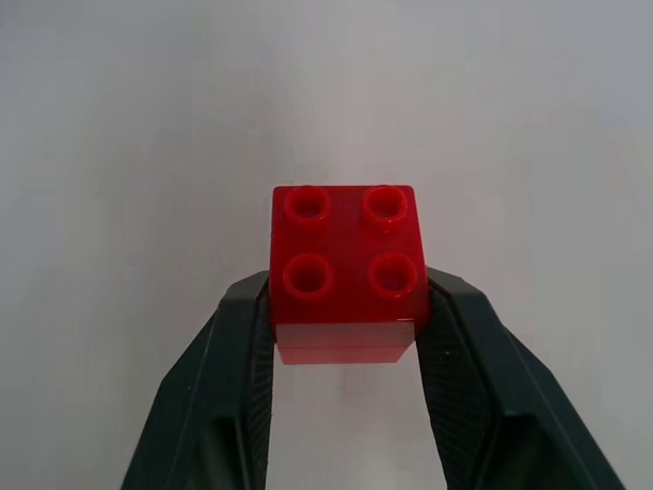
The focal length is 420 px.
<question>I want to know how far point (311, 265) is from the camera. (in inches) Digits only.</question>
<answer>3.1</answer>
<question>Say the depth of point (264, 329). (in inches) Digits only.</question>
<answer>2.9</answer>
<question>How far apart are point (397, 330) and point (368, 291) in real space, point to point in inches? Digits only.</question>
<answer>0.4</answer>
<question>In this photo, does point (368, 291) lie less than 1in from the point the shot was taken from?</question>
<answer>nope</answer>
